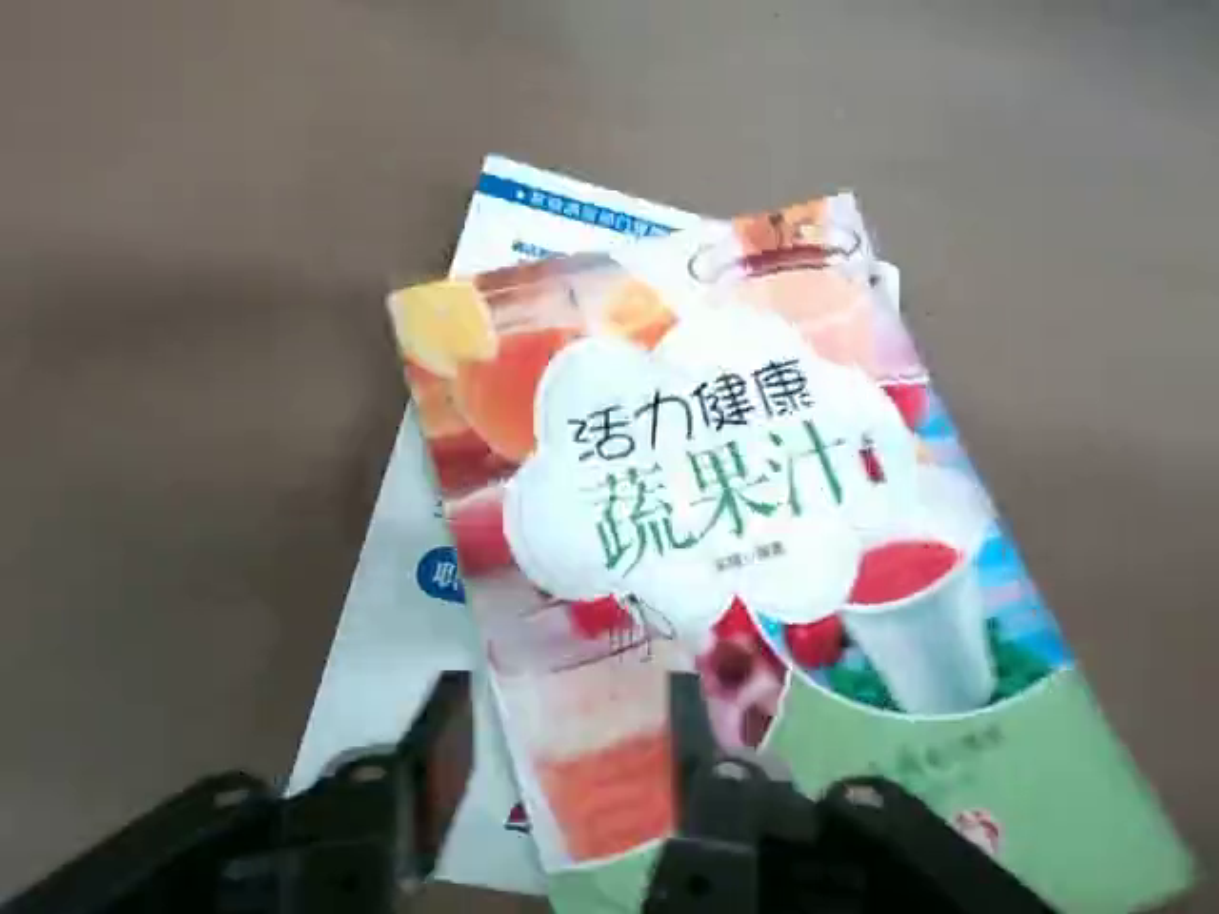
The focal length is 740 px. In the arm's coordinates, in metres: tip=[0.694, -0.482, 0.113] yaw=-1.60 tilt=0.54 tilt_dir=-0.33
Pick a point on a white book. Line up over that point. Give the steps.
White book: pixel (385, 629)
Going straight down, the gripper lands at: (547, 723)
Offset right in the image ≈ -0.051 m
Offset up in the image ≈ 0.027 m
Image right, in the arm's axes = (cos(yaw), sin(yaw)) = (cos(-1.60), sin(-1.60)) = (-0.029, -1.000)
Image up, in the arm's axes = (-sin(yaw), cos(yaw)) = (1.000, -0.029)
Move = offset right × image right + offset up × image up = -0.051 × (-0.029, -1.000) + 0.027 × (1.000, -0.029) = (0.028, 0.050) m
Goal = tip + move = (0.694, -0.482) + (0.028, 0.050) = (0.722, -0.432) m
Length of the move = √(0.028² + 0.050²) = 0.057 m
Lined up to begin with (within 0.02 m)? 0.057 ≥ 0.02, so no
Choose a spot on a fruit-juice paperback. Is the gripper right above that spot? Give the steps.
Fruit-juice paperback: pixel (658, 497)
Going straight down, the gripper lands at: (547, 723)
Offset right in the image ≈ 0.034 m
Offset up in the image ≈ 0.072 m
Image right, in the arm's axes = (cos(yaw), sin(yaw)) = (cos(-1.60), sin(-1.60)) = (-0.029, -1.000)
Image up, in the arm's axes = (-sin(yaw), cos(yaw)) = (1.000, -0.029)
Move = offset right × image right + offset up × image up = 0.034 × (-0.029, -1.000) + 0.072 × (1.000, -0.029) = (0.071, -0.036) m
Goal = tip + move = (0.694, -0.482) + (0.071, -0.036) = (0.765, -0.518) m
Length of the move = √(0.071² + (-0.036)²) = 0.080 m
Lined up (within 0.02 m)? 0.080 ≥ 0.02, so no
